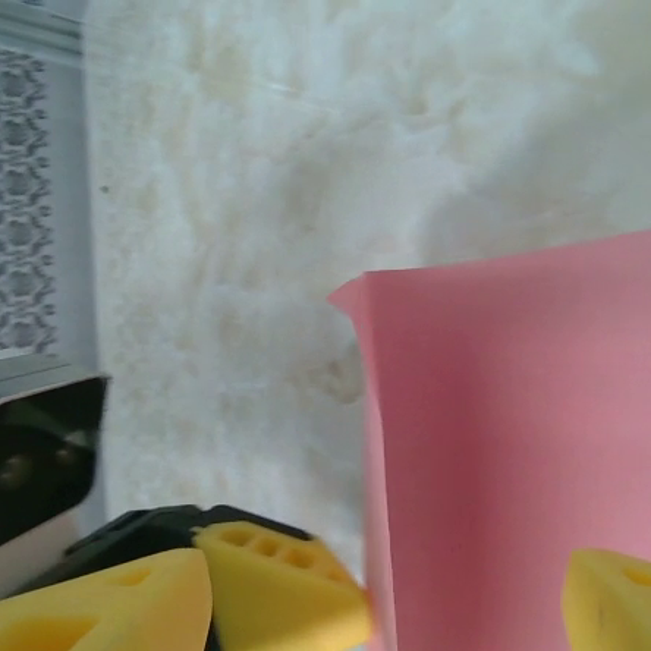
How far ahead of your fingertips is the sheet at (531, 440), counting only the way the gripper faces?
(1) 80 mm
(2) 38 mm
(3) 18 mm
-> (1) 80 mm
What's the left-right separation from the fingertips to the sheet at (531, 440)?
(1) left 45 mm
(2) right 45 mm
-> (2) right 45 mm
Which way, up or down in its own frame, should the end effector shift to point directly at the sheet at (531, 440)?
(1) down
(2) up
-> (1) down
